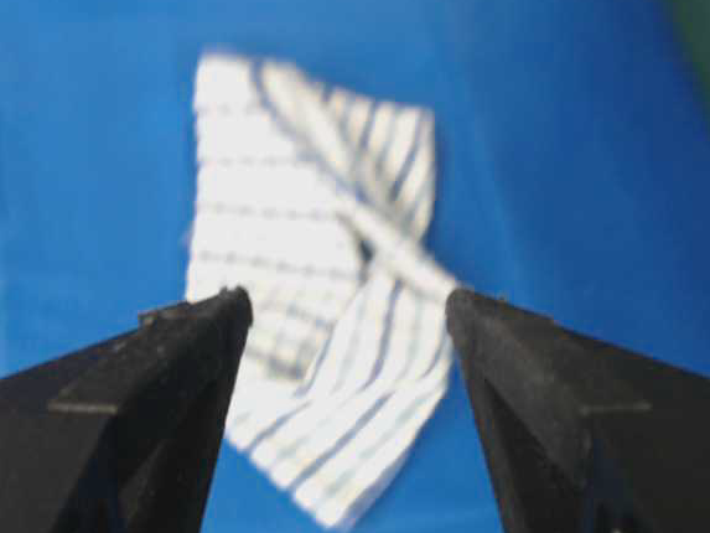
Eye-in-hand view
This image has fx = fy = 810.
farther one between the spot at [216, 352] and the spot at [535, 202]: The spot at [535, 202]
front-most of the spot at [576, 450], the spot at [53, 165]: The spot at [576, 450]
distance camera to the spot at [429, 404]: 38.2 cm
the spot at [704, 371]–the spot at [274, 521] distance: 23.6 cm
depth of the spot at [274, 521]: 37.2 cm
